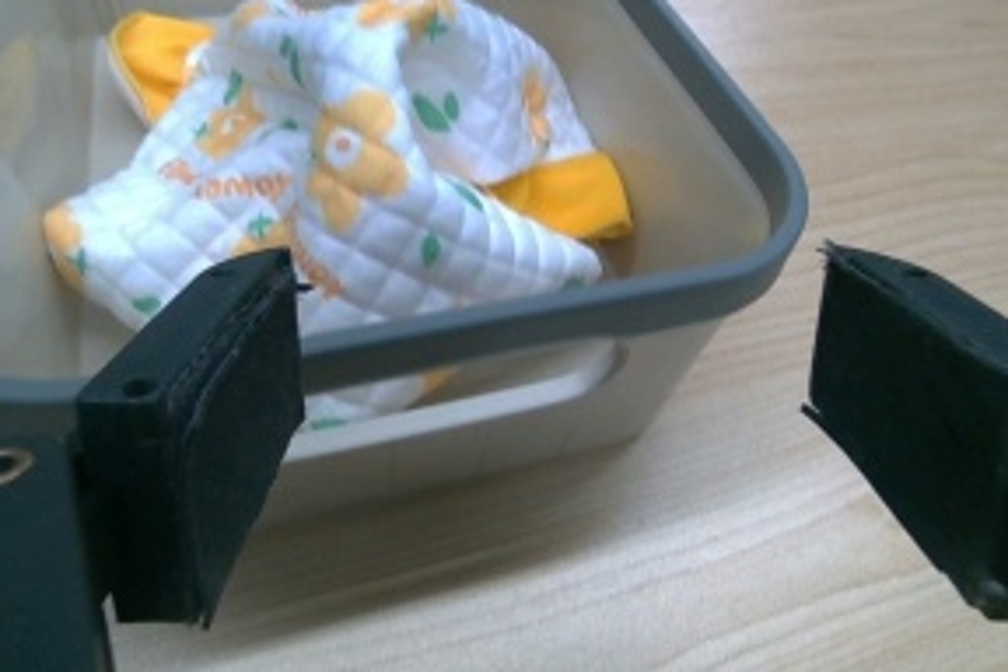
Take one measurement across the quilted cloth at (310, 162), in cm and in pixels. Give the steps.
Actual span ≈ 15.7 cm
Endpoints: (118, 173), (593, 148)
Span in the image = √((593 − 118)² + (173 − 148)²) = 476 px
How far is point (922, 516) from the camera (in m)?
0.081
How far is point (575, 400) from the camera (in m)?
0.179
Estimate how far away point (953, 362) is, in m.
0.076
